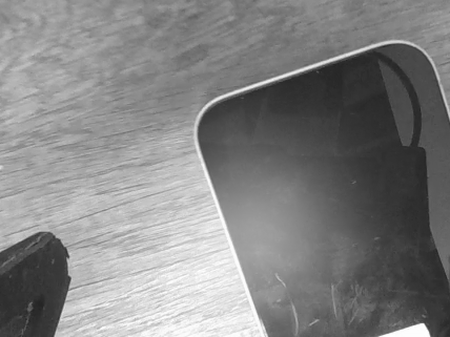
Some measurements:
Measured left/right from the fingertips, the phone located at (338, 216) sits 0.024 metres to the right.
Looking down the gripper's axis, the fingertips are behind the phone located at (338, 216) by 0.026 metres.
